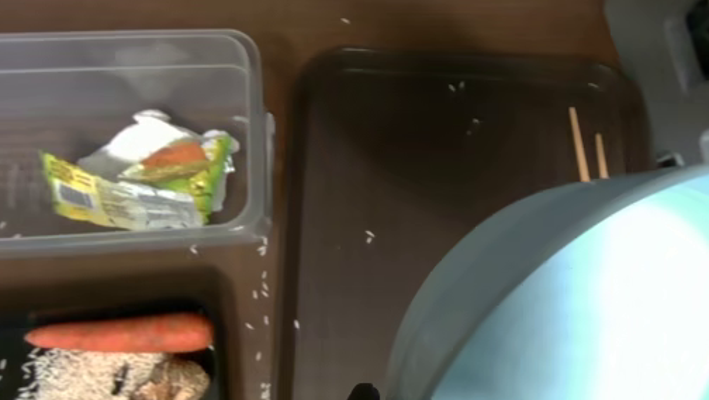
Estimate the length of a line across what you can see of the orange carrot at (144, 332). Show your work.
Actual size ~ 13.6 cm
Edge pixels: (30, 332), (211, 332)
Apparent size = 211 - 30 = 181 px
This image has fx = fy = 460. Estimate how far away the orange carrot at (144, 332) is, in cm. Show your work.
Depth = focal length * actual size / apparent size = 460 * 13.6 / 181 = 34.6 cm
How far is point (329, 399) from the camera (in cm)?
34.9
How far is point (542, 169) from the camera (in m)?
0.385
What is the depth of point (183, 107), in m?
0.367
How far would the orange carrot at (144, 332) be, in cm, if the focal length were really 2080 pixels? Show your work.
Depth = focal length * actual size / apparent size = 2080 * 13.6 / 181 = 156.3 cm
